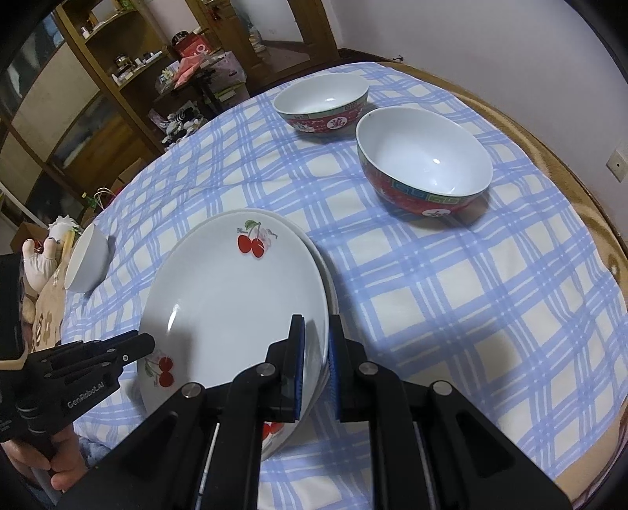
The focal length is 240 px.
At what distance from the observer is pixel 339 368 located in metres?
0.082

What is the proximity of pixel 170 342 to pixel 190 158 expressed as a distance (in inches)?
12.61

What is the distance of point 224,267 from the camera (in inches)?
7.63

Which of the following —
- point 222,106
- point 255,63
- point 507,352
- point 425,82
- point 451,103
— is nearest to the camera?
point 507,352

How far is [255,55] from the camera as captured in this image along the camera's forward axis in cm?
132.6

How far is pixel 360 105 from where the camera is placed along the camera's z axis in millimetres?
212

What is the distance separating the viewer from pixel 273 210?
0.724ft

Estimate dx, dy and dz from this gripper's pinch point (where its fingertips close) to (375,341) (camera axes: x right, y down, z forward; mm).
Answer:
(38, 15, 14)

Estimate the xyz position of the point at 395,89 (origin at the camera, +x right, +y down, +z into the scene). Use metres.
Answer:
(0.123, -0.257, 0.283)

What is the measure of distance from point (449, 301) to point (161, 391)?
231 millimetres

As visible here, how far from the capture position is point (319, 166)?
23.0 centimetres

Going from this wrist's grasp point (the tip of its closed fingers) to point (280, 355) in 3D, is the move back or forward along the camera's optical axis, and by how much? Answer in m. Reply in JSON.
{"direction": "back", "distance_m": 0.036}

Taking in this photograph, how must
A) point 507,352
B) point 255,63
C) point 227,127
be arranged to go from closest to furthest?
point 507,352 < point 227,127 < point 255,63

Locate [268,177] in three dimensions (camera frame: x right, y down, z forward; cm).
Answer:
(-4.8, -8.9, 24.7)

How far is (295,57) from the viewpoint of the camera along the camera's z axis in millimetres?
1470

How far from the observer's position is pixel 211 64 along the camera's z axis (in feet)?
2.681

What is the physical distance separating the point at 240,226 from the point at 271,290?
56 mm

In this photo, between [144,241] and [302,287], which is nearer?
[302,287]

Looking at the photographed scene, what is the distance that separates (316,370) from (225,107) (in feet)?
5.419

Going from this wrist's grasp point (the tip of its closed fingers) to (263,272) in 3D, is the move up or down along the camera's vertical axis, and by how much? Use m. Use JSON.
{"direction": "up", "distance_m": 0.028}

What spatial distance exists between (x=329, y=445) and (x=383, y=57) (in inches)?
72.53

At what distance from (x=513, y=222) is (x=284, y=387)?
204 millimetres

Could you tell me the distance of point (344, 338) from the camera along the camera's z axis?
0.101 m

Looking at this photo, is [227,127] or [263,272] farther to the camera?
[227,127]

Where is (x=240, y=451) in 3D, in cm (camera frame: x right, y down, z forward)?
(-1.8, 4.7, 4.4)

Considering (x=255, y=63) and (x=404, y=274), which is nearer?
(x=404, y=274)

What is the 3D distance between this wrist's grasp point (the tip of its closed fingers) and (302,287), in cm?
2.9
